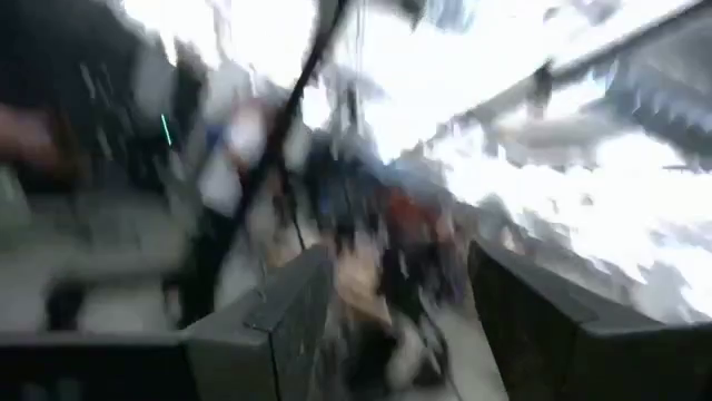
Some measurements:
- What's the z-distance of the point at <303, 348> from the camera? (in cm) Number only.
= 7.9
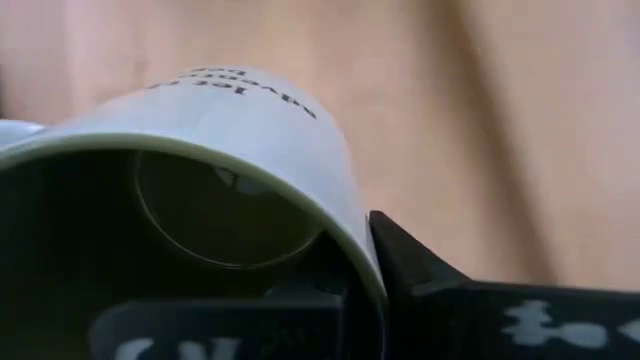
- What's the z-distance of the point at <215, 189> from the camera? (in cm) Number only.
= 13.2
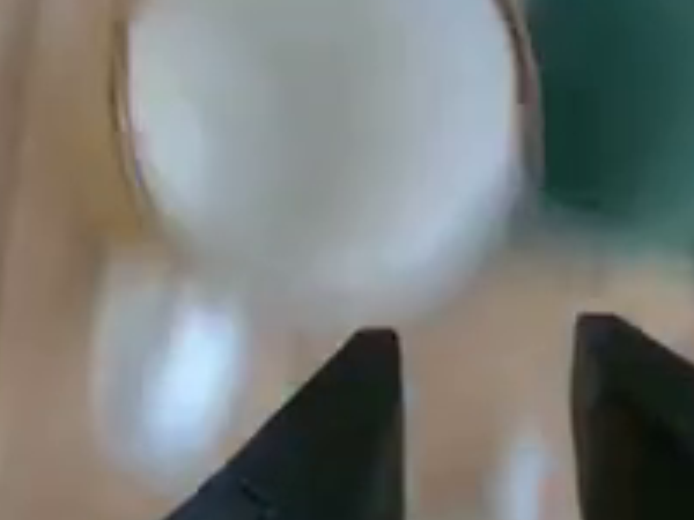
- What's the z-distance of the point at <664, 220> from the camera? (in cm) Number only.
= 28.7
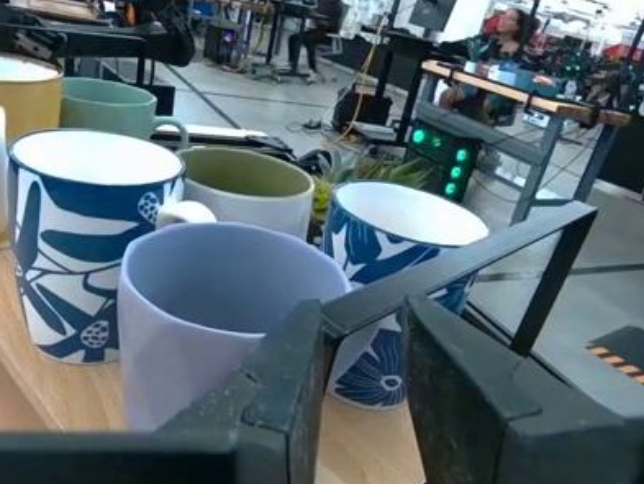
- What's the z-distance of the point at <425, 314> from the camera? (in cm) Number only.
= 9.4
